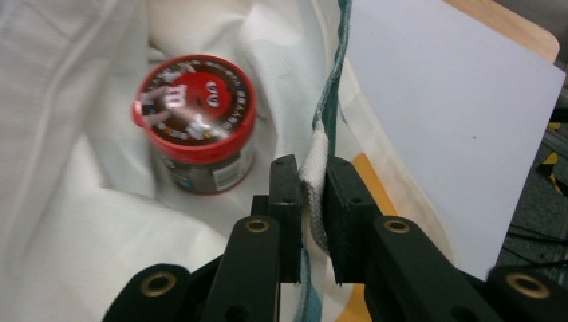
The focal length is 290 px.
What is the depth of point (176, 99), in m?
0.154
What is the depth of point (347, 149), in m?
0.234
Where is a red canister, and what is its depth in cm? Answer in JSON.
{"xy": [194, 109], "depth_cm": 15.3}
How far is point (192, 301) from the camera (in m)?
0.057
